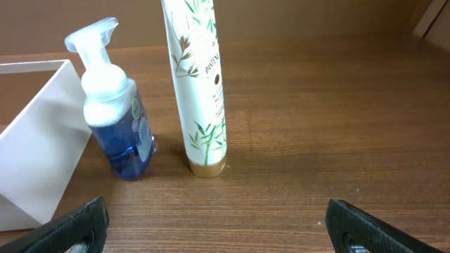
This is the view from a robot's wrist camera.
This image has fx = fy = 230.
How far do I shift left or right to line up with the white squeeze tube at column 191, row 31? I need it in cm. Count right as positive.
-2.4
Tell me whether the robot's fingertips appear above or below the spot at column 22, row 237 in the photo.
above
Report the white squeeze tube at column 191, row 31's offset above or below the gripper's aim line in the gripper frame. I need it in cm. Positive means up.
6.4
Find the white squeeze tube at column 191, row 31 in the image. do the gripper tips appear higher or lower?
lower
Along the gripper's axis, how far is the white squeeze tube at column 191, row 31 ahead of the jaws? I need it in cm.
11.4
